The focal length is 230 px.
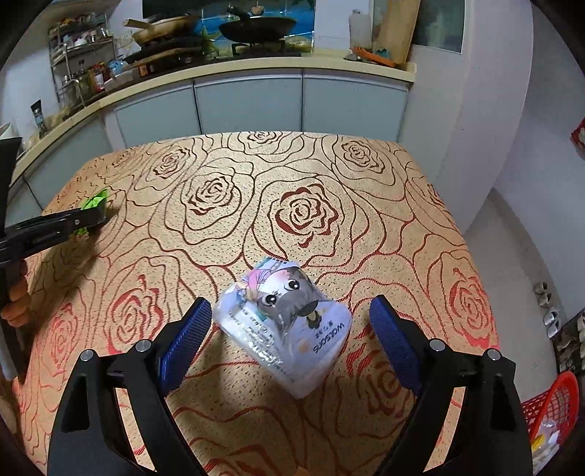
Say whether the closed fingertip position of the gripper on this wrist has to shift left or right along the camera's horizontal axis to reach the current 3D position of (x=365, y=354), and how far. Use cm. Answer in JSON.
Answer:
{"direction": "right", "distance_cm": 4.4}

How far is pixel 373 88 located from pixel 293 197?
669 millimetres

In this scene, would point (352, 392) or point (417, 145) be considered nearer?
point (352, 392)

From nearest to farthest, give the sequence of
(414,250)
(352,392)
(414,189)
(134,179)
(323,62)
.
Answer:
(352,392) < (414,250) < (414,189) < (134,179) < (323,62)

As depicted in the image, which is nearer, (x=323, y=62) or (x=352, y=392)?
(x=352, y=392)

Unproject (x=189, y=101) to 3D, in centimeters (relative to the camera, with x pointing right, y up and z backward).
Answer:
(-34.7, 47.3, -60.7)

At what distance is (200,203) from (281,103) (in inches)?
23.90

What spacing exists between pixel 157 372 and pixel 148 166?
0.304 m

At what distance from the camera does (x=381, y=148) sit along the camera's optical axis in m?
0.293

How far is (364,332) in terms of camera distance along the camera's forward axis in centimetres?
12.8

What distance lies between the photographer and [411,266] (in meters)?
0.160

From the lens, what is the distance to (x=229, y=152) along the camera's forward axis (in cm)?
27.8

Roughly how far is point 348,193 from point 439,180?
1.812ft

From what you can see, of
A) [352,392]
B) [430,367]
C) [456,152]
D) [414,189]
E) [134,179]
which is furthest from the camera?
[456,152]

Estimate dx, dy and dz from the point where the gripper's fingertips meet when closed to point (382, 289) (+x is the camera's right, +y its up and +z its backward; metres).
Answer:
(0.064, 0.002, -0.019)

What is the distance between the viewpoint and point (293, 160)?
261 millimetres

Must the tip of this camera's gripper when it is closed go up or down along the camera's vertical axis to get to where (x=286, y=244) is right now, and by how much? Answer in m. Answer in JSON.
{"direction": "up", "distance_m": 0.034}

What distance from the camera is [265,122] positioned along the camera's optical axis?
696 millimetres

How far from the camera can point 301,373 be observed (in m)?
0.096

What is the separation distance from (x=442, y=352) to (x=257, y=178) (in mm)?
223

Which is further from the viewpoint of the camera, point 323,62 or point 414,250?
point 323,62

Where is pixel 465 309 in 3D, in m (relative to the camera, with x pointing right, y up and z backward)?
(0.138, -0.054, -0.131)

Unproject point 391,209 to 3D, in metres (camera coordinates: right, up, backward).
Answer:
(0.098, 0.030, -0.203)

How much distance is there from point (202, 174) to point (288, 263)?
181 millimetres

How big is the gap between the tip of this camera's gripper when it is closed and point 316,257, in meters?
0.048

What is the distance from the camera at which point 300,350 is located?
0.321 feet

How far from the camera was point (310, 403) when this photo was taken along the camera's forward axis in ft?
0.329
